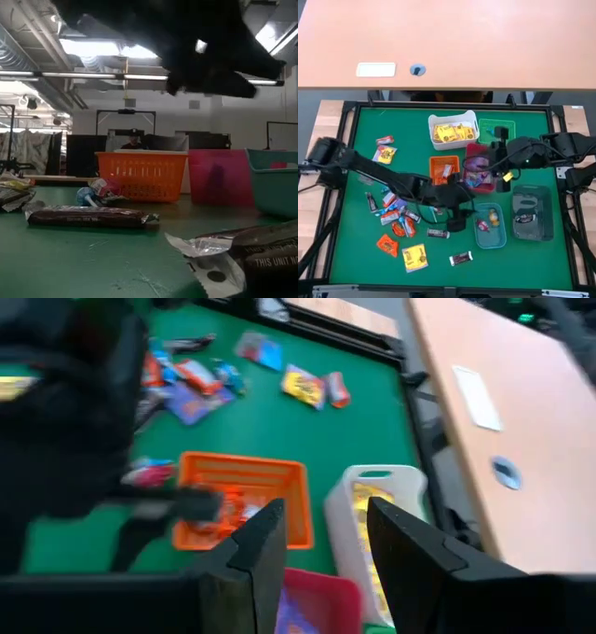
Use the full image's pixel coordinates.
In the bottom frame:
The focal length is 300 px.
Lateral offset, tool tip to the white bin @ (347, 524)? My estimate is 52 millimetres right.
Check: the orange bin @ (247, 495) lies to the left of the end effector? yep
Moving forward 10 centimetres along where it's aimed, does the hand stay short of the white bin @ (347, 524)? yep
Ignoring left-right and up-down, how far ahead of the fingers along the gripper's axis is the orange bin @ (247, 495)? Roughly 270 millimetres.
